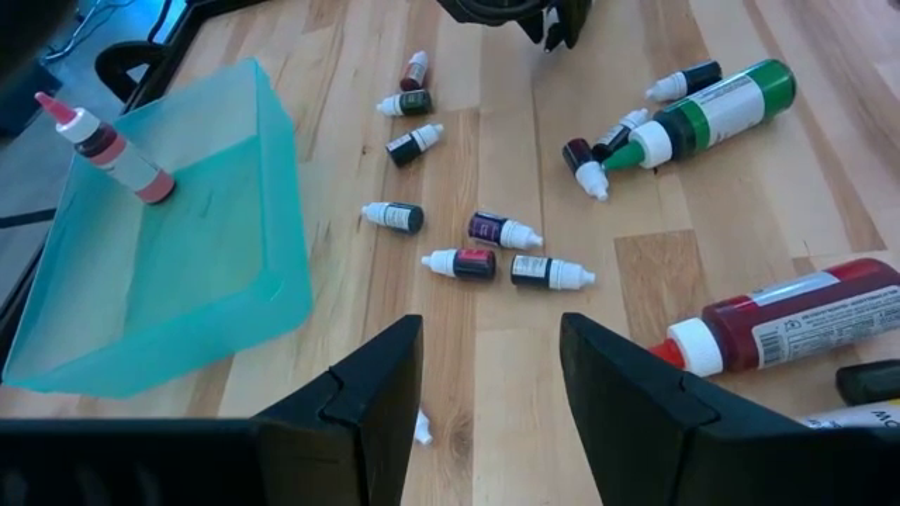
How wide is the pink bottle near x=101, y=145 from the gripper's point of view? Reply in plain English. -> 3.2 centimeters or so.
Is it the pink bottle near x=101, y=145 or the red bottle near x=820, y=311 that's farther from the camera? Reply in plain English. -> The pink bottle is more distant.
